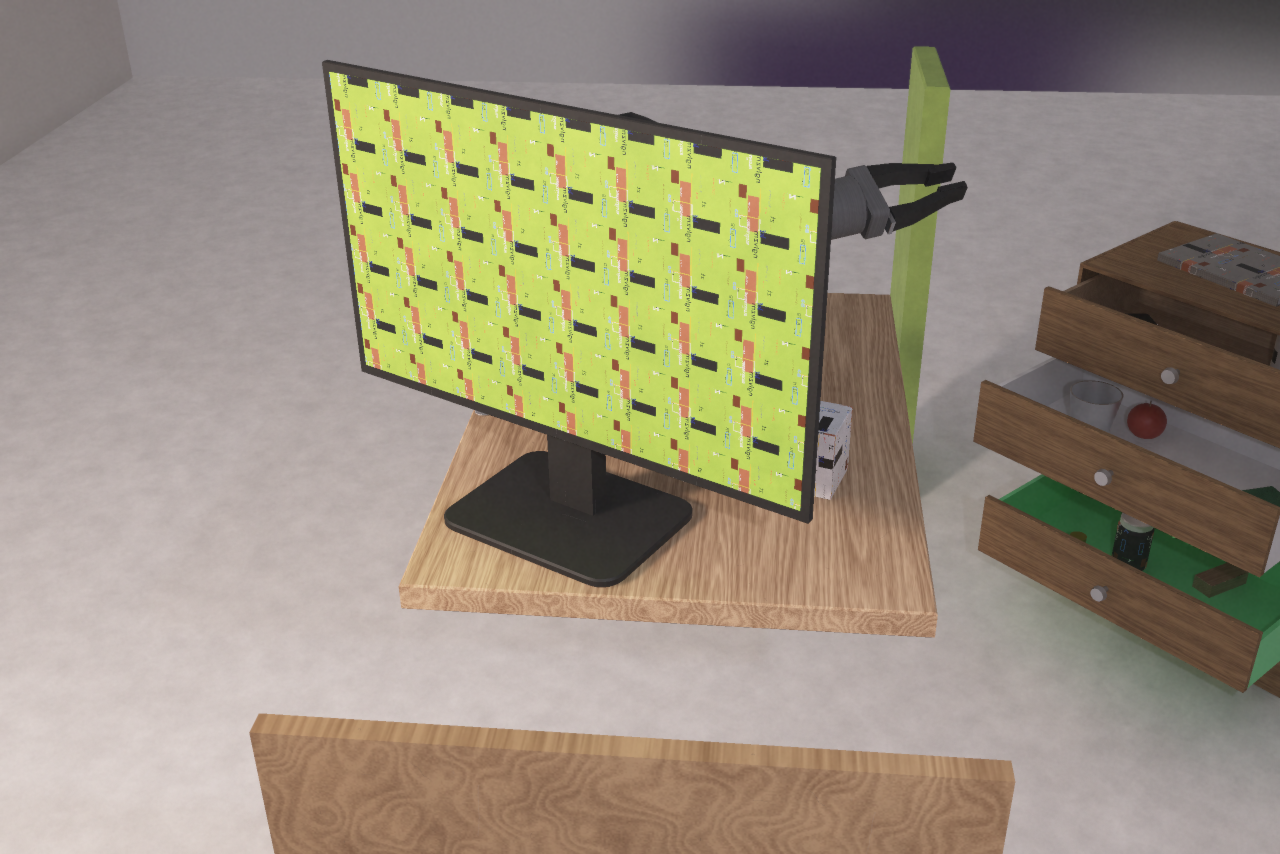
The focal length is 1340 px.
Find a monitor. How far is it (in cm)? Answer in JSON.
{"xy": [589, 303], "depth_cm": 123.9}
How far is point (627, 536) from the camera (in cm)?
134.2
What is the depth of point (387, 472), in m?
3.04
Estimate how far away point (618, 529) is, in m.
1.35
